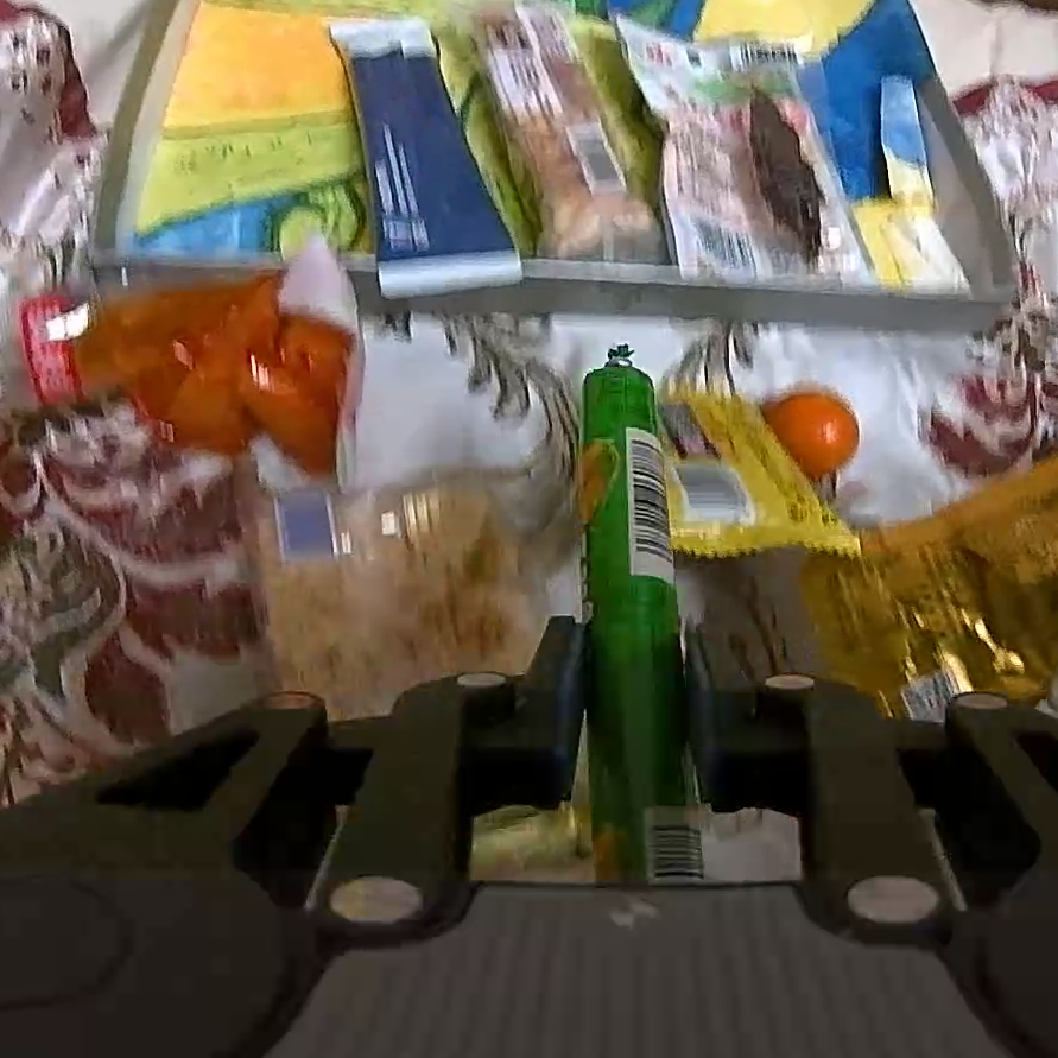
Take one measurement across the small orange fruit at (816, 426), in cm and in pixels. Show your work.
True size ≈ 3.0 cm
Edge pixels: (792, 392), (843, 466)
Apparent size = sqrt((843 - 792)^2 + (466 - 392)^2) = 90 px
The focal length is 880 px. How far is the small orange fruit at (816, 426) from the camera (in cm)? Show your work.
Distance from the camera = focal length * true size / apparent size = 880 * 3.0 / 90 = 29.3 cm
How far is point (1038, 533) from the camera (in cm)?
18.2
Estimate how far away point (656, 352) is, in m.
0.30
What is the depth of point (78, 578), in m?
0.19
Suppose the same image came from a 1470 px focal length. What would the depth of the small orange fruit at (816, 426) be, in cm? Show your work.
Distance from the camera = focal length * true size / apparent size = 1470 * 3.0 / 90 = 49.0 cm
